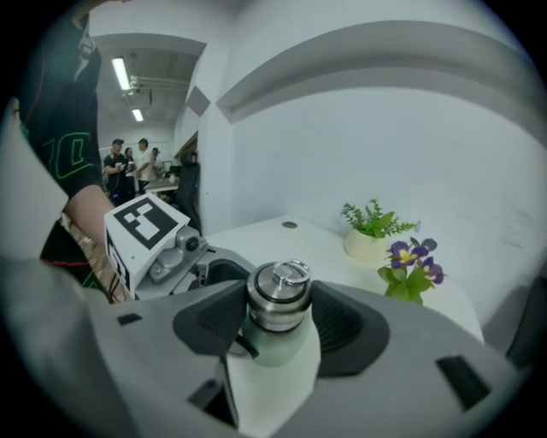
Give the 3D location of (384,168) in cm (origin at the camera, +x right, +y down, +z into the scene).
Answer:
(34.3, -15.8, 33.2)

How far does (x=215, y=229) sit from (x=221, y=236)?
79.6 centimetres

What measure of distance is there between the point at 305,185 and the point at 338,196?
15.3cm

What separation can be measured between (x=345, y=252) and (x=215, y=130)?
1.112 m

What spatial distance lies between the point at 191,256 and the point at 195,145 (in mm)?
2115

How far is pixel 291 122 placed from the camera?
0.526 metres

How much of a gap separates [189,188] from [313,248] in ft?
3.931

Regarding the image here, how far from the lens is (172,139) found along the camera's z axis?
264.2 centimetres

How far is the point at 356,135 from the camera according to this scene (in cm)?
36.4

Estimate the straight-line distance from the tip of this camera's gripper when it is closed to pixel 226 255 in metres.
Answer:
0.093

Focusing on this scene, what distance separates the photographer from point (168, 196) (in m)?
1.702

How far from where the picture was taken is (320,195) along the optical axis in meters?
0.516

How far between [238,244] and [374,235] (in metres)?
0.398

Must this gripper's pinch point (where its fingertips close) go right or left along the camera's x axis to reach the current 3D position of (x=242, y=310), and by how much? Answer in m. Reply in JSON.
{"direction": "left", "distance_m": 0.021}

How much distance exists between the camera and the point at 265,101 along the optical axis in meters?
0.591

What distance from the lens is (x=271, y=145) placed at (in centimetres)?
63.5

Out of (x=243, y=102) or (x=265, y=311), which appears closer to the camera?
(x=265, y=311)

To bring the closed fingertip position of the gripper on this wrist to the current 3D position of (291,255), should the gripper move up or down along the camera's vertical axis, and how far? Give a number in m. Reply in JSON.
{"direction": "down", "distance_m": 0.053}

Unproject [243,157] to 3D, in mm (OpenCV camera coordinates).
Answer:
(-245, -412, 822)

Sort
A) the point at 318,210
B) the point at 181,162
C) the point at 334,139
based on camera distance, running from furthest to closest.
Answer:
the point at 181,162 > the point at 318,210 > the point at 334,139

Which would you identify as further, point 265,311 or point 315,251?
point 315,251

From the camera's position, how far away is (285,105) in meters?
0.521

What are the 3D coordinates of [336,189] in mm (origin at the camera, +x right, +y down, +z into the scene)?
(223, -108, 464)

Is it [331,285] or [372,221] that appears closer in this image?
[331,285]

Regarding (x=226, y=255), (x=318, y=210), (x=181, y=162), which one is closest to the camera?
(x=226, y=255)

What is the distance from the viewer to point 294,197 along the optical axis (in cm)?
60.6

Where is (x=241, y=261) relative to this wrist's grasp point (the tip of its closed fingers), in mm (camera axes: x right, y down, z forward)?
(-46, 10, 68)
